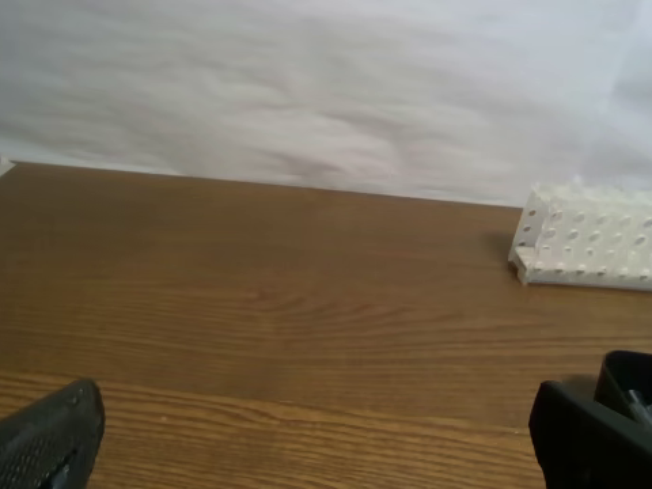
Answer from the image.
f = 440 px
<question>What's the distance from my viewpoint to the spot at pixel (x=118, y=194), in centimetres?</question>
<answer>57.8 cm</answer>
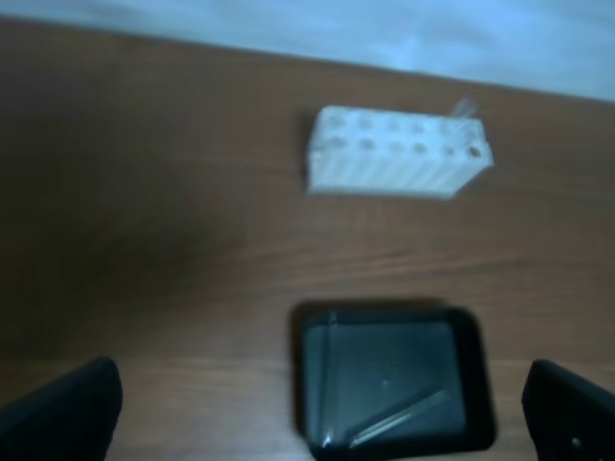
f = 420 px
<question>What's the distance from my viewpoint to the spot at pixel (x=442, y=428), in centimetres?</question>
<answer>41.2 cm</answer>
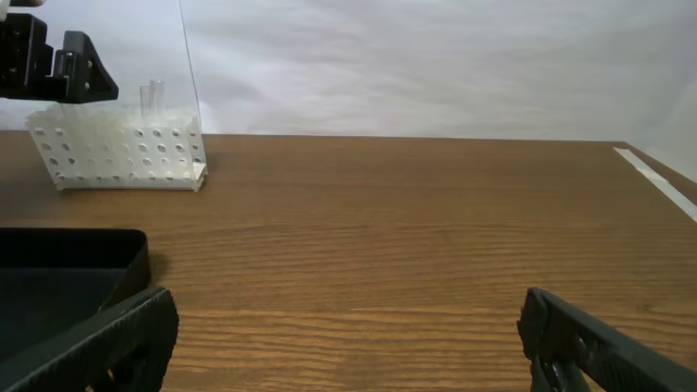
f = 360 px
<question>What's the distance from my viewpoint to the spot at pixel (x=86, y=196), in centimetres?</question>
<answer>44.3 cm</answer>
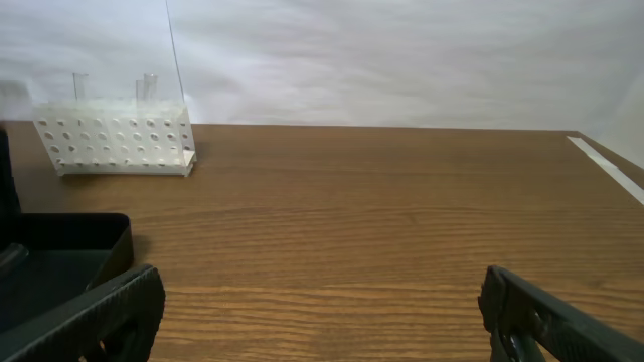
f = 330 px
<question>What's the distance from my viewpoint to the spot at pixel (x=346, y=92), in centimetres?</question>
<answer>60.0 cm</answer>
